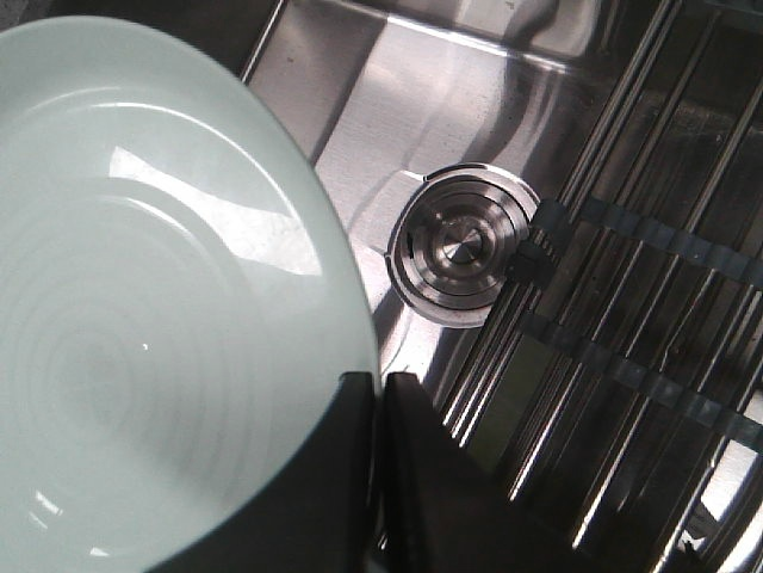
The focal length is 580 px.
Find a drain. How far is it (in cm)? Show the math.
Position in the image: (465, 221)
Endpoints: (421, 313), (492, 167)
Size in pixels = sqrt((492 - 421)**2 + (313 - 167)**2) = 162 px
True size ~ 13.8 cm
Depth = focal length * true size / size in pixels = 580 * 13.8 / 162 = 49.4 cm
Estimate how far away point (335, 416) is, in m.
0.10
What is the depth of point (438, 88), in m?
0.53
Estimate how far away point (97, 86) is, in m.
0.15
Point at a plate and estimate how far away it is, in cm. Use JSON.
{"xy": [186, 319], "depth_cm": 15.3}
